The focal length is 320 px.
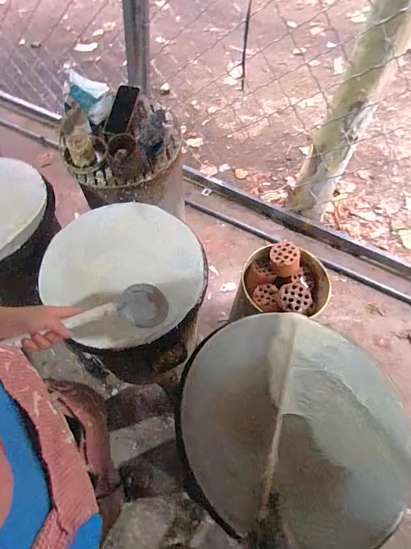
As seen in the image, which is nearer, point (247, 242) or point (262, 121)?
point (247, 242)

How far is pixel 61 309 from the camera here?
543mm

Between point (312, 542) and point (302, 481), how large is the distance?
2.98 inches

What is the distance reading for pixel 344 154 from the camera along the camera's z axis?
1.48m

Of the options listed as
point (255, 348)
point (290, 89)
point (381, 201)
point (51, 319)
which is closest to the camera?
point (51, 319)

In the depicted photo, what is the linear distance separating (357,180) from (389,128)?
56.5cm

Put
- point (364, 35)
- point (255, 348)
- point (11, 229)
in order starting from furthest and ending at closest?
1. point (364, 35)
2. point (11, 229)
3. point (255, 348)

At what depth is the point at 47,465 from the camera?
0.28m

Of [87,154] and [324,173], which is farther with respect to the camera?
[324,173]

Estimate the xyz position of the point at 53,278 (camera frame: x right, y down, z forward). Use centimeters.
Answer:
(-34.7, 0.6, 69.4)

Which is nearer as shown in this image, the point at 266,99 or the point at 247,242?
the point at 247,242

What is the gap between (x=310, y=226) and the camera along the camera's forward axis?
5.771ft

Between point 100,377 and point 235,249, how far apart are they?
0.91 metres

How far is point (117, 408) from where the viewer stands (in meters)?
1.31

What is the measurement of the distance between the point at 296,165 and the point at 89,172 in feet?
4.98

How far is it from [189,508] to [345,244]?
53.92 inches

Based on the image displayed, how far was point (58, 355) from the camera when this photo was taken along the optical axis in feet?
4.55

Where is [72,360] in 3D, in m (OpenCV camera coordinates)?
(-0.603, 0.378, 1.395)

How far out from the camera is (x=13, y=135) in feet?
6.75

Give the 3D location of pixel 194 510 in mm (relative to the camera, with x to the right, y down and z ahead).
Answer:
(-48, 823, 1166)

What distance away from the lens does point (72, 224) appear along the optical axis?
764mm

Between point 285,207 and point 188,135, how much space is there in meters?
0.92

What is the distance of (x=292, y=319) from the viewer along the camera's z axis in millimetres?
674
